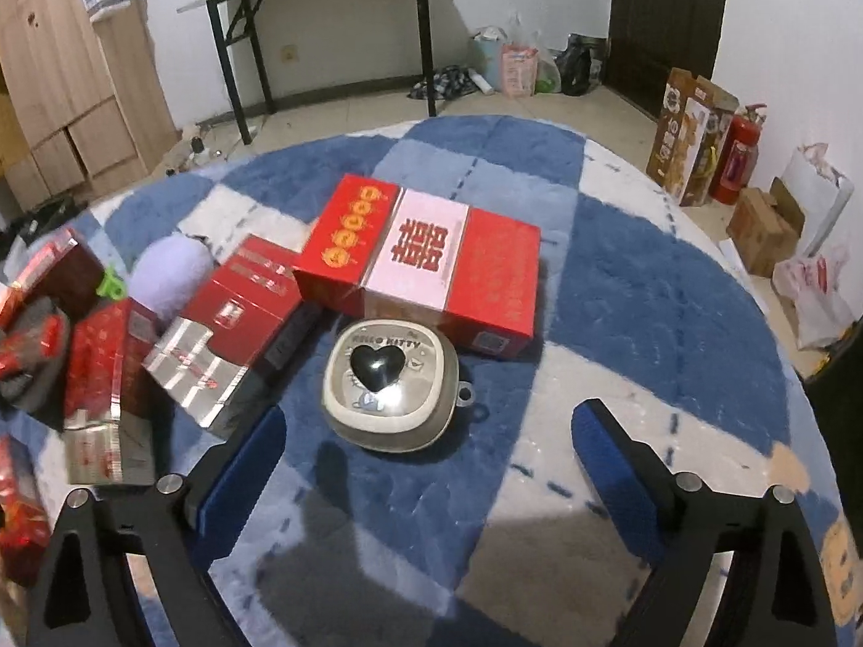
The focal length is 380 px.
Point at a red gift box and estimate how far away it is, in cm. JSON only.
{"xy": [107, 378], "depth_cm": 12.2}
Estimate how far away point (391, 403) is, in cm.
11.7
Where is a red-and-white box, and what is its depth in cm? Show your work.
Location: (388, 251)
Endpoints: (312, 232), (535, 296)
Span in the image = sqrt((535 - 312)^2 + (296 - 232)^2) = 232 px
Actual span ≈ 9.0 cm
Depth = focal length * actual span / span in the image = 380 * 9.0 / 232 = 14.7 cm
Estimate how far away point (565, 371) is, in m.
0.145
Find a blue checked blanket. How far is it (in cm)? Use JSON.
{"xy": [477, 554], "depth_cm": 10.7}
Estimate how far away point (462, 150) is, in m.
0.248
